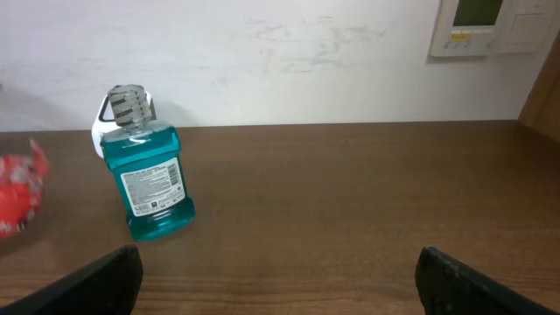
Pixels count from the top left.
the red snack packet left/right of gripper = left
